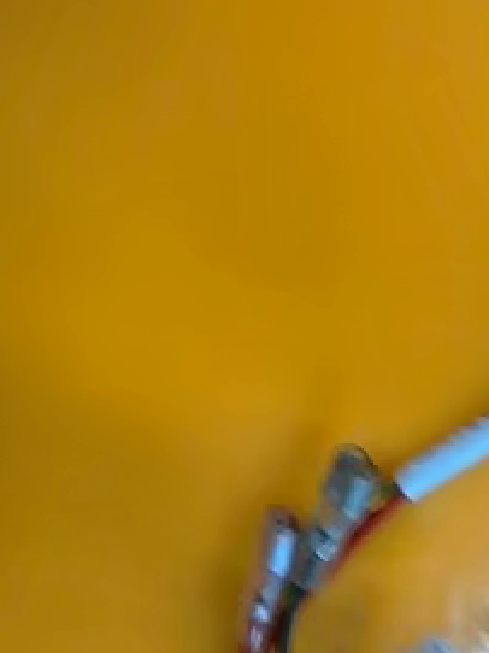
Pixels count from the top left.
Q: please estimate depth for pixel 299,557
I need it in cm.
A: roughly 15.2 cm
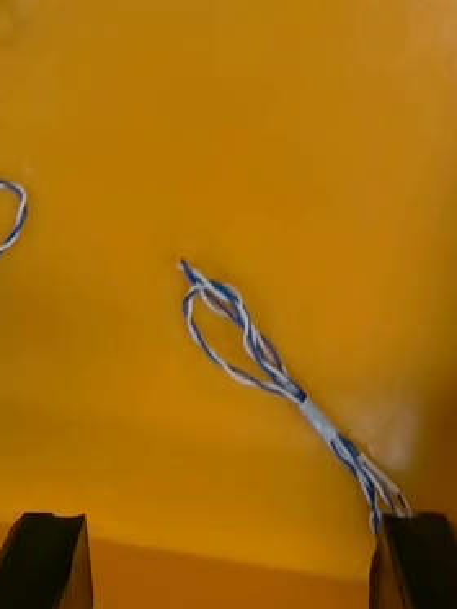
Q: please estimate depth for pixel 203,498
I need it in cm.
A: roughly 22.7 cm
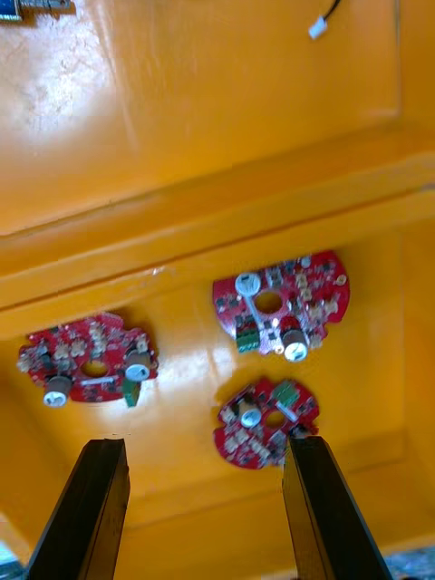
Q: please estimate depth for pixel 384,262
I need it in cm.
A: roughly 24.7 cm
